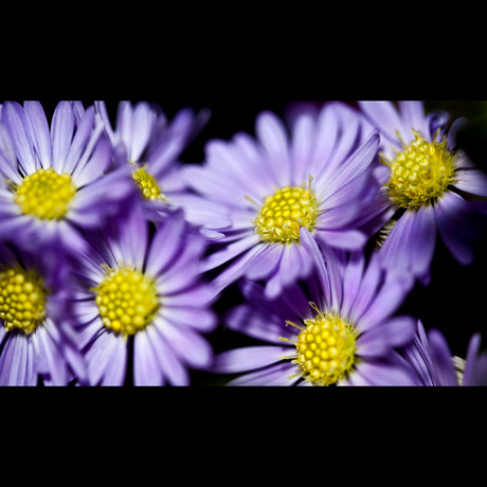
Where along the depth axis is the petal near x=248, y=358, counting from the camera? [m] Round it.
0.09
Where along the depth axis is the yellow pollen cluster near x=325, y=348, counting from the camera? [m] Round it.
0.09
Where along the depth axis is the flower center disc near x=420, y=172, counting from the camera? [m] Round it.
0.09
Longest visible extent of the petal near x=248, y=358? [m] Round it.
0.01
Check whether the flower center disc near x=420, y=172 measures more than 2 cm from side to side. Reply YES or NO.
NO.
